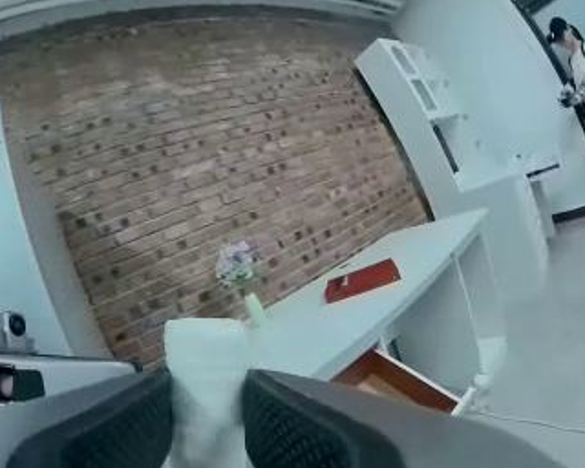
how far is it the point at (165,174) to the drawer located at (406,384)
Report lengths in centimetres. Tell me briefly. It's about 119.4cm.
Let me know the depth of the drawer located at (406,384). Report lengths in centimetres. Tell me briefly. About 76.2cm.
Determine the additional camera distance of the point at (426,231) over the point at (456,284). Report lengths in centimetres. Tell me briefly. Close to 30.7cm.
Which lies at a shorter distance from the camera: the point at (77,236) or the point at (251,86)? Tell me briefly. The point at (77,236).
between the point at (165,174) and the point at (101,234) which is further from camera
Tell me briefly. The point at (165,174) lies farther out.
